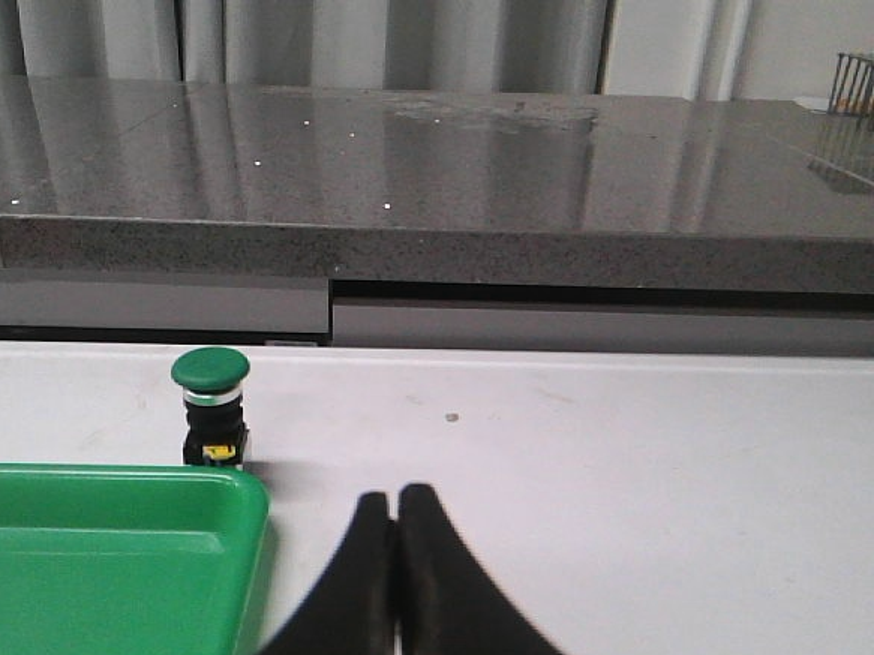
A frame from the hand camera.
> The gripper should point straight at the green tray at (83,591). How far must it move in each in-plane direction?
Left 0.144 metres / down 0.155 metres.
